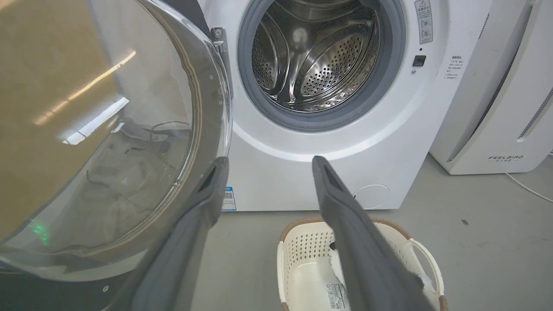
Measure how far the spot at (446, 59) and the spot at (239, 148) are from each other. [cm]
49 cm
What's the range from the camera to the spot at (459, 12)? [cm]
36 cm
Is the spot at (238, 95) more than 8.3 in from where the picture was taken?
yes
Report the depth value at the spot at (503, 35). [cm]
57 cm
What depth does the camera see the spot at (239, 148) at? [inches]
21 in
